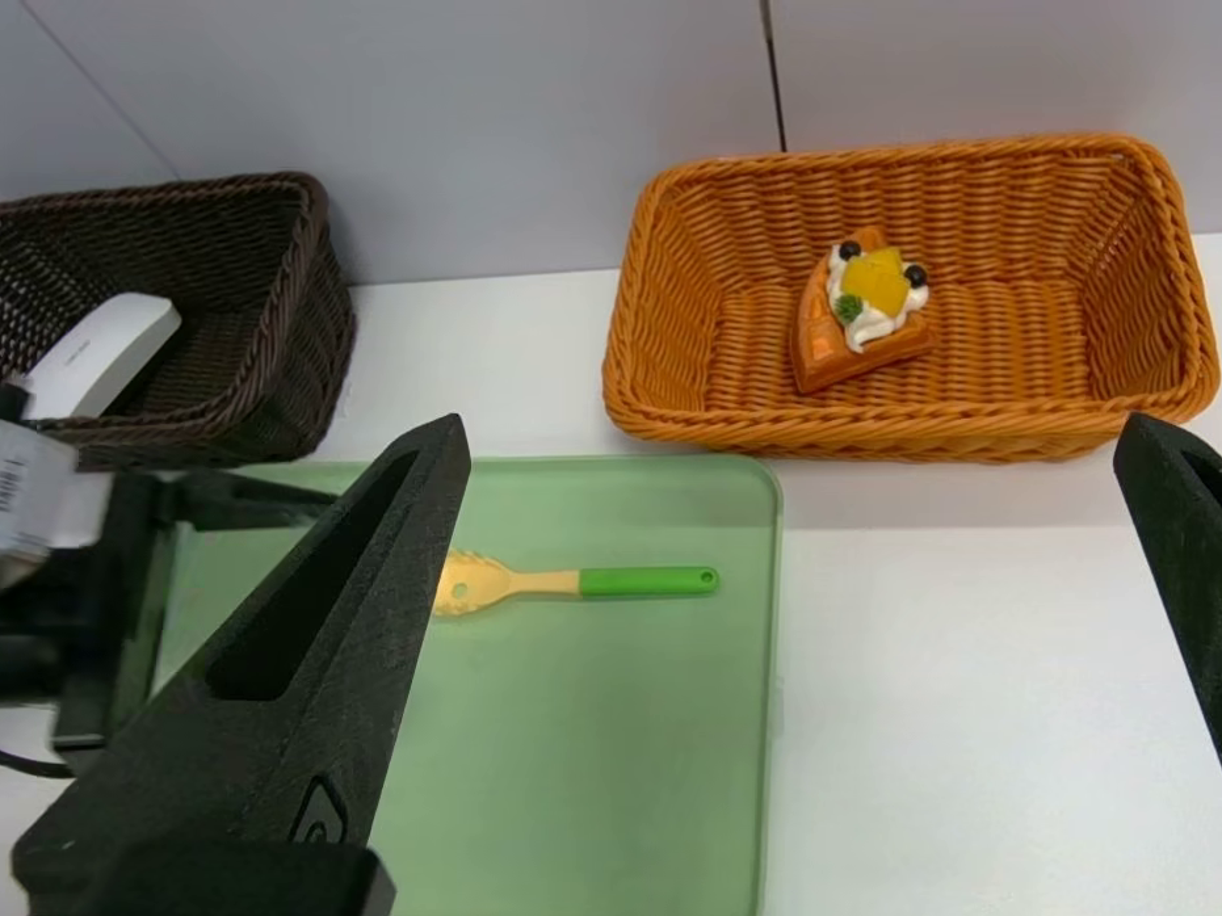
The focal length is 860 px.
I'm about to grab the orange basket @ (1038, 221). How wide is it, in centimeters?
Close to 18 cm.
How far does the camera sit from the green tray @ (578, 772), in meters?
Around 0.43 m.
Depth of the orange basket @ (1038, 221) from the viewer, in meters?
The depth is 0.50 m.
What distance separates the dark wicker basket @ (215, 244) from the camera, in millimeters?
Roughly 587 mm from the viewpoint.
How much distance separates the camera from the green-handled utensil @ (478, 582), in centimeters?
About 48 cm.
